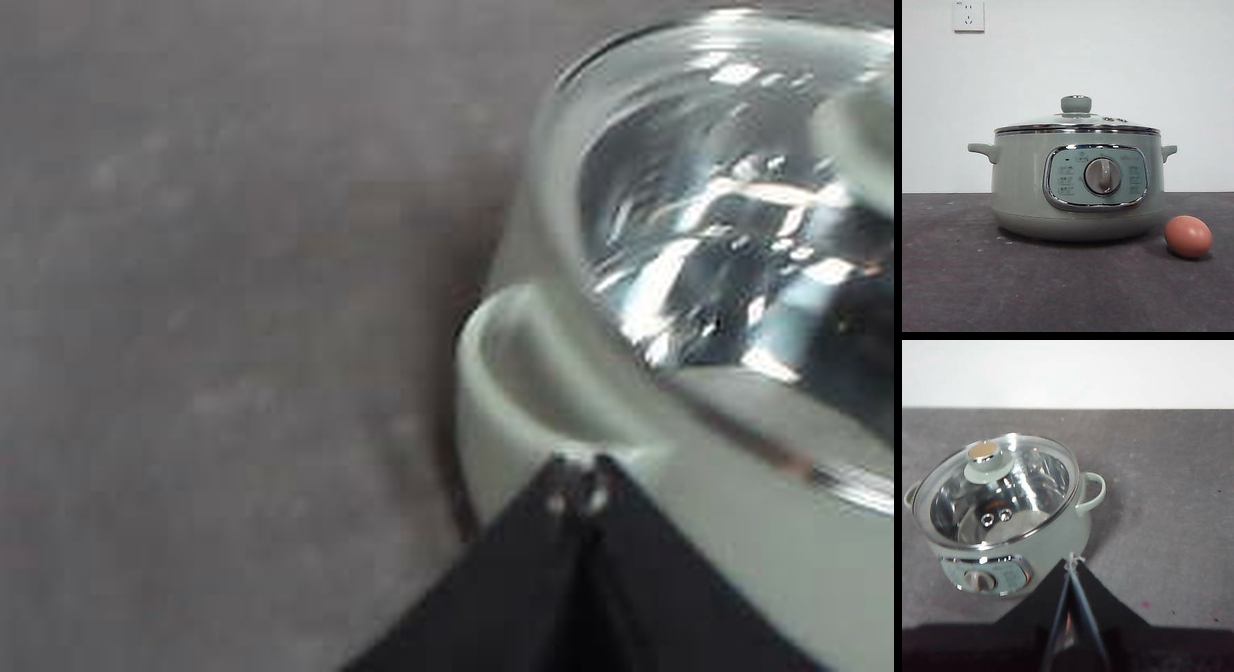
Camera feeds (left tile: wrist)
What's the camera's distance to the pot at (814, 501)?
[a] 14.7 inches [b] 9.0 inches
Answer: [a] 14.7 inches
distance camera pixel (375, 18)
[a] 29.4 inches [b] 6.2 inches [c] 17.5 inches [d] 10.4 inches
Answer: [a] 29.4 inches
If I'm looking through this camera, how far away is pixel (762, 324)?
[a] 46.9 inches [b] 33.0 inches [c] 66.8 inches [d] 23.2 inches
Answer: [d] 23.2 inches
